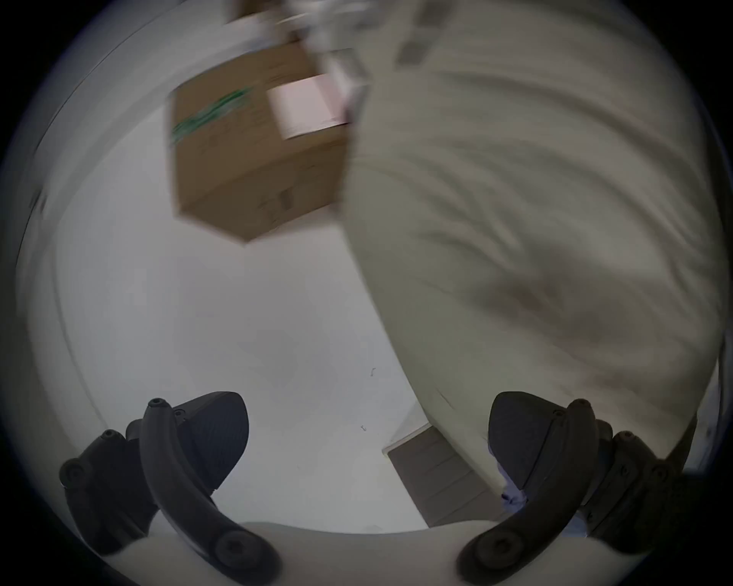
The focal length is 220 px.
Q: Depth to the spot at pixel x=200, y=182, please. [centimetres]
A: It's roughly 38.1 centimetres from the lens.
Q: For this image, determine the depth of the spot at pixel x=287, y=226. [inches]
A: The depth is 39.5 inches.
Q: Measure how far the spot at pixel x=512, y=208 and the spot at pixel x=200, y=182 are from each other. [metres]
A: I get 0.617 metres.
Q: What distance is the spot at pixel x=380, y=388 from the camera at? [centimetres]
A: Its depth is about 121.7 centimetres.
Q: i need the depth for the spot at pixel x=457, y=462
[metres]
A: Maybe 0.871 metres.
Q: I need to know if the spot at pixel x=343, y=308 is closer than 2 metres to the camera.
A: yes
